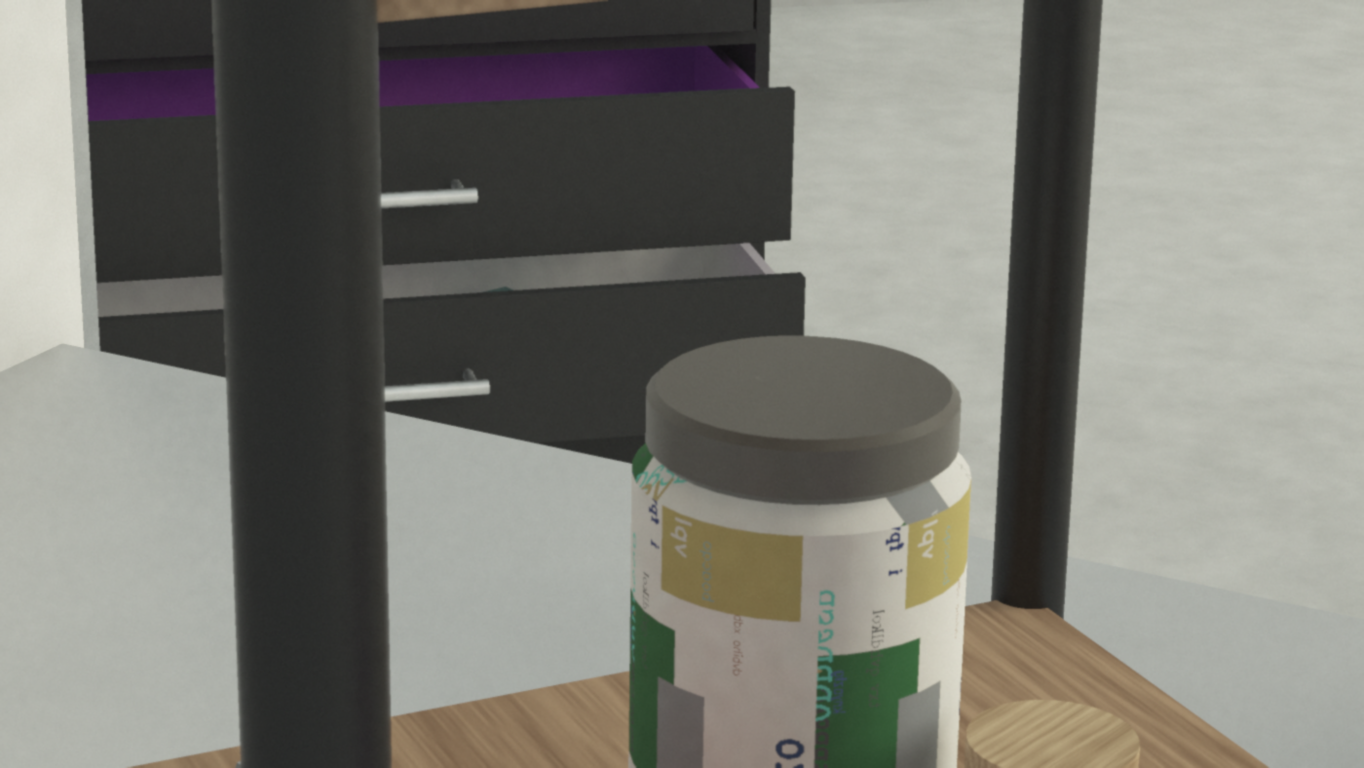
The range from the camera to the jar seen at (x=798, y=559) is 0.67 m.
The photo places point (x=1117, y=379) at a depth of 2.91 m.
Seen from the camera, point (x=98, y=144) lies at a depth of 2.23 m.
Comparing point (x=133, y=747) and point (x=1325, y=205), the more distant object is point (x=1325, y=205).
The camera depth at point (x=831, y=297) is 3.12 m.
Point (x=100, y=590) is at a depth of 0.92 m.
